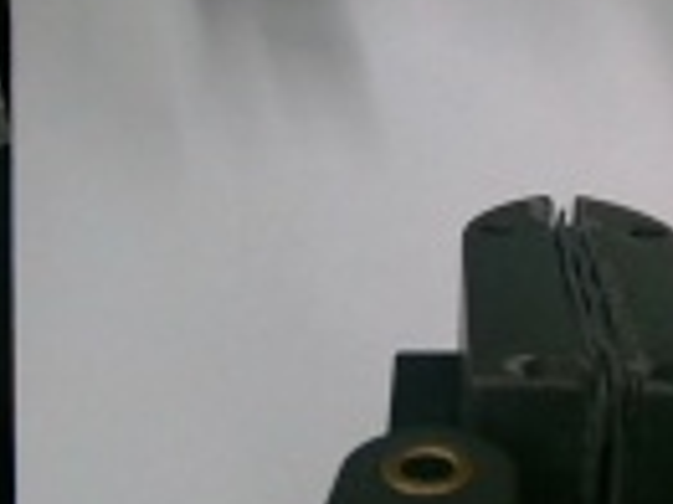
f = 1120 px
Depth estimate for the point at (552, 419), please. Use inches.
~3.1 in.
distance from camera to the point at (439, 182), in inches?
~9.9 in.
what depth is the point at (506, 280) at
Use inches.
~3.7 in.
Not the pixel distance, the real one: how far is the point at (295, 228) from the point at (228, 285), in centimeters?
~2.0 cm.
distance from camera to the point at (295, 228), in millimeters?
~255 mm.
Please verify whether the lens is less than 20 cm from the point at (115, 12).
No.
